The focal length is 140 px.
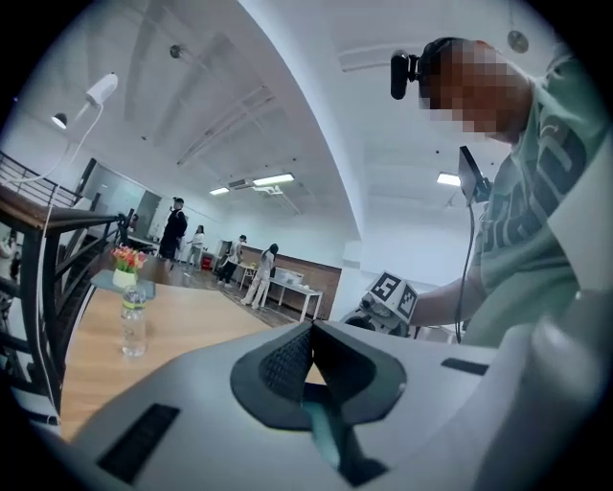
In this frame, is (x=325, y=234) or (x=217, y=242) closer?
(x=325, y=234)

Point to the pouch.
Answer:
(325, 432)

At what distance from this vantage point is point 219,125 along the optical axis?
88.98 inches

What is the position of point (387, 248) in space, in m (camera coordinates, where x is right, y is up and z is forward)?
(1.720, -0.017, 2.942)

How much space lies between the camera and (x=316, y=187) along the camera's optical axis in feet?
11.695

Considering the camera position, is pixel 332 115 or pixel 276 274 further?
pixel 276 274

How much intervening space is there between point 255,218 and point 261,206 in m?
0.478

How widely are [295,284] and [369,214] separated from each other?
2.403 meters

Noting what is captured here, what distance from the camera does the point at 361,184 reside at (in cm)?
238.9

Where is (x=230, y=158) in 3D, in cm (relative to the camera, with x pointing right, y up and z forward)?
(-214.4, 245.1, 332.0)

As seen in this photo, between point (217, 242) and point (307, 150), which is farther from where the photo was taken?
point (217, 242)

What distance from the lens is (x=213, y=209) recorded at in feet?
17.344

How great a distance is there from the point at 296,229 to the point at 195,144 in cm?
377.3

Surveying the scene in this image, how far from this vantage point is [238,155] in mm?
3170

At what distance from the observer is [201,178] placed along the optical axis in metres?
4.538

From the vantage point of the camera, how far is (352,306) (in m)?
2.954

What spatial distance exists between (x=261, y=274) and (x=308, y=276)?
1.200m

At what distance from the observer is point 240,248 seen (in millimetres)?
4110
